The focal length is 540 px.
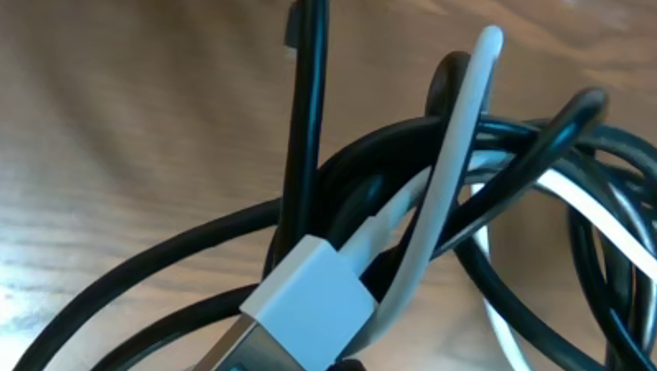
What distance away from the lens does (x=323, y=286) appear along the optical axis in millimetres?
80

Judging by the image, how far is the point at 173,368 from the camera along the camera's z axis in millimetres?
267

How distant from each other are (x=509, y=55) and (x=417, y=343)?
8.05 inches

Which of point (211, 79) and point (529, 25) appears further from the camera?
point (529, 25)

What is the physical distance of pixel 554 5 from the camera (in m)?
0.378

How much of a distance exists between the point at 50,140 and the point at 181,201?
0.217ft

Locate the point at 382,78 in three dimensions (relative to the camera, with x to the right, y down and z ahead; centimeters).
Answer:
(3.0, -6.1, 31.0)

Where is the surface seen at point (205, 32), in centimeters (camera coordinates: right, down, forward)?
(-5.8, -7.1, 24.8)

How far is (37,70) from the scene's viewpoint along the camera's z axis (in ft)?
0.696

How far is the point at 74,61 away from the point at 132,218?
7.4 centimetres

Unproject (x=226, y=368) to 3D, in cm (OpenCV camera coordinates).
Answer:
(-1.5, 2.6, 7.5)

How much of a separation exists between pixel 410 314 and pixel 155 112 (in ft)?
0.720

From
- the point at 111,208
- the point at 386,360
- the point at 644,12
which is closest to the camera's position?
the point at 111,208

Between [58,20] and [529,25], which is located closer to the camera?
[58,20]

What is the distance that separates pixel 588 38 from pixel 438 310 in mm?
225

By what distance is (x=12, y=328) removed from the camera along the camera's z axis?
0.225 meters

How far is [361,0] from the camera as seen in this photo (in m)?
0.292

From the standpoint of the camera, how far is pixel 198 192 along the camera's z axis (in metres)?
0.262

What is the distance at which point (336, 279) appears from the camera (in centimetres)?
8.1

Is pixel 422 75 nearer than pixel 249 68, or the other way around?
pixel 249 68

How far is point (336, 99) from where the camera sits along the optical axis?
29.6 centimetres

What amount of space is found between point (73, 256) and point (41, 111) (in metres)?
0.066

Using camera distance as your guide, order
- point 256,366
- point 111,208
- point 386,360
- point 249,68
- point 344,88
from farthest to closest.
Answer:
point 386,360
point 344,88
point 249,68
point 111,208
point 256,366
